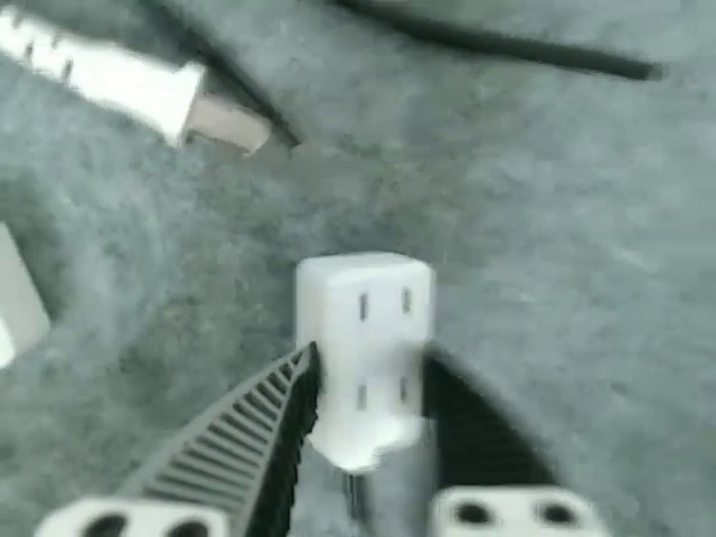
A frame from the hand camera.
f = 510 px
Operator: How far off is the point at column 238, row 467 from whoever took this picture (inches)? Roughly is fine. Just the number.
Robot: 3
Operator: What's the camera depth reading for the point at column 525, row 500 (inches)? Roughly is fine. Just the number.
Robot: 3
Operator: Less than 2 in from the camera: is that where the point at column 190, row 465 is? (Y/N)
Robot: N.
Operator: Need depth of the point at column 246, row 487 from the camera. I need it in inches. Roughly is fine. Just the number.
Robot: 3
Operator: How far from the camera would you say the point at column 187, row 496 is (inches)? Roughly is fine. Just the number.
Robot: 3
Operator: What's the camera's distance to the point at column 561, row 511 (inches)? Roughly is fine. Just the number.
Robot: 3
Operator: How much is the distance from the point at column 561, row 511 to the point at column 190, row 465 (inches)? Roughly is fine. Just the number.
Robot: 2
